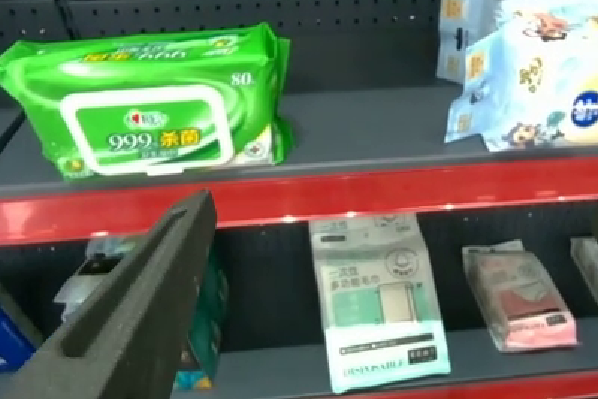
Reading across the image the way English is read, which one comes earlier, the pink pouch near (x=521, y=296) or the white pouch near (x=378, y=301)?
(A) the pink pouch
(B) the white pouch
B
Poking the pink pouch near (x=521, y=296) so it drifts away from the white pouch near (x=378, y=301): left or right side, as the camera sees it?
(A) left
(B) right
A
